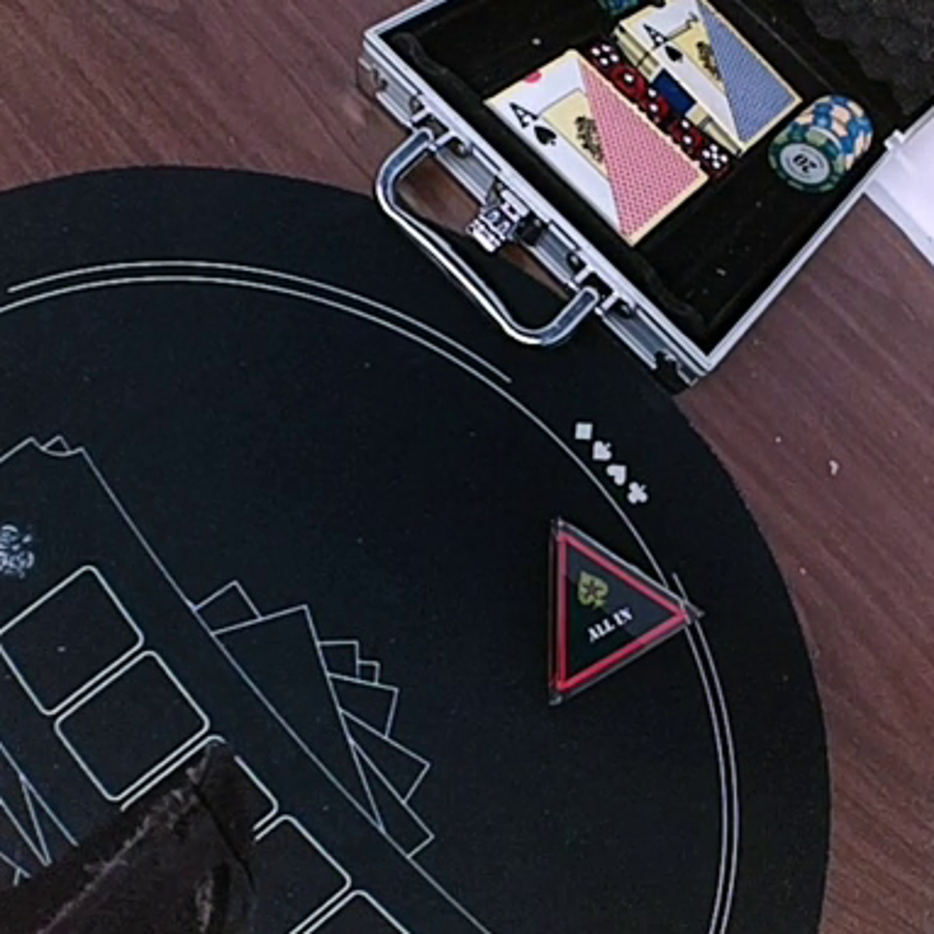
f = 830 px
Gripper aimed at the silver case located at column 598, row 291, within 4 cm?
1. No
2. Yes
2

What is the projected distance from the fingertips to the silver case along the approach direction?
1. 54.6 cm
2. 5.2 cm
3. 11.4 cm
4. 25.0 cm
4

